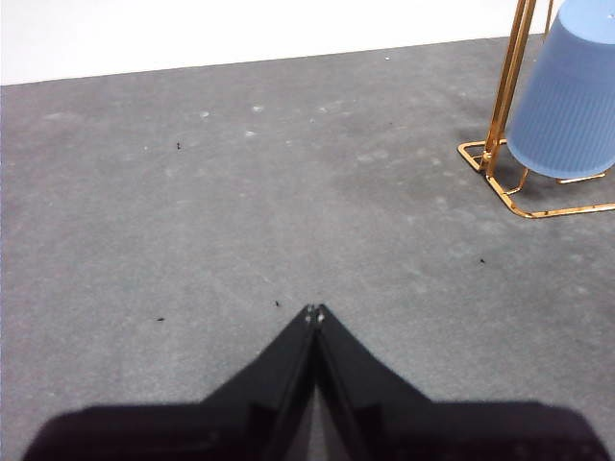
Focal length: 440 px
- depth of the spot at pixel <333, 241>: 12.9 in.
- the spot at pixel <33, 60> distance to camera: 24.4 in.
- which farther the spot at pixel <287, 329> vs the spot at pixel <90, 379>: The spot at pixel <90, 379>.
